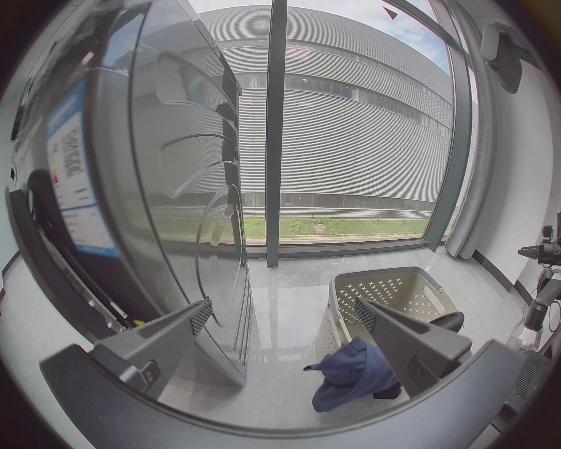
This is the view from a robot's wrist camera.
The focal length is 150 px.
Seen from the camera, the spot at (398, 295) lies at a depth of 45.8 cm.
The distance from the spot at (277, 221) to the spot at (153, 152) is 70.2 cm.
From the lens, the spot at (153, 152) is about 8.6 cm away.
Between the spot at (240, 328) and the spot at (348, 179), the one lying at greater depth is the spot at (348, 179).
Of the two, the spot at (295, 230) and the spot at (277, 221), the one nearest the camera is the spot at (277, 221).
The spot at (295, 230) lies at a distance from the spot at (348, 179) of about 46.6 cm.
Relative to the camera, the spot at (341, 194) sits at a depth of 90.5 cm.
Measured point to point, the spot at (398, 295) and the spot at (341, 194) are 64.4 cm apart.
